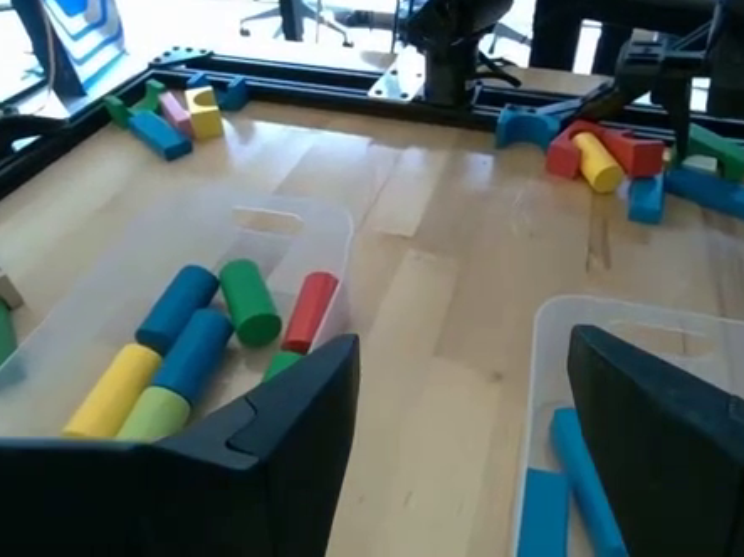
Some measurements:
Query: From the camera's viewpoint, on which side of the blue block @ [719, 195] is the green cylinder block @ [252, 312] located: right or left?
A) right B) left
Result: B) left
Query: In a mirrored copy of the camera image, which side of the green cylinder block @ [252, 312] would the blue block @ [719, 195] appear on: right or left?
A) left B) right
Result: A) left
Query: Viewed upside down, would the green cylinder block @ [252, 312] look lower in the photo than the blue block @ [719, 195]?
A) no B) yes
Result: A) no
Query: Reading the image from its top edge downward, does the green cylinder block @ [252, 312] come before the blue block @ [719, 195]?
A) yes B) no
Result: B) no
